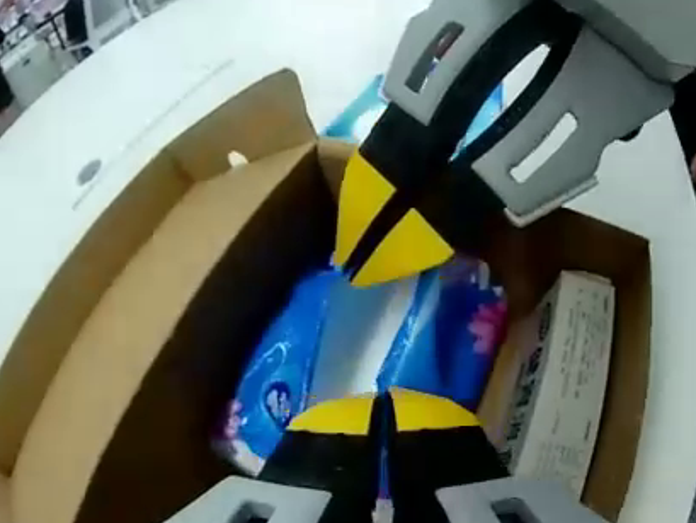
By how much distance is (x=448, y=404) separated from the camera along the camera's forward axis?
0.306ft

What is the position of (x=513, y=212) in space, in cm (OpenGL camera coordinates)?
(4.9, 1.4, -9.8)

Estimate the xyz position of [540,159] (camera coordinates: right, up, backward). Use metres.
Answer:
(0.155, 0.082, -0.253)

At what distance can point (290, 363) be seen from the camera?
0.140m

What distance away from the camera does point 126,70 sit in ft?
1.602

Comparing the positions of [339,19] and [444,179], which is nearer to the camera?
[444,179]

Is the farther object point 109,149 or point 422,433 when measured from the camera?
point 109,149

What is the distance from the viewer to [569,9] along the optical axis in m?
0.064

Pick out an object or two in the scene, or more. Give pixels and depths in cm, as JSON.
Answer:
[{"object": "round grommet", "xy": [87, 172], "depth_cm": 32.7}]

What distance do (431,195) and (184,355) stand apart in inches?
4.05

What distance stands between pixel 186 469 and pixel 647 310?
7.62 inches

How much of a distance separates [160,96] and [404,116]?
0.426 meters

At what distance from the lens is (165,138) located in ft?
1.089

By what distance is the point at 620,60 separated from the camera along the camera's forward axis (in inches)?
2.51

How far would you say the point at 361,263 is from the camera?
139 mm

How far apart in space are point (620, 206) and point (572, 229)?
0.524 ft

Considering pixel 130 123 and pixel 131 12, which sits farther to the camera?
pixel 131 12

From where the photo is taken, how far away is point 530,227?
0.437ft
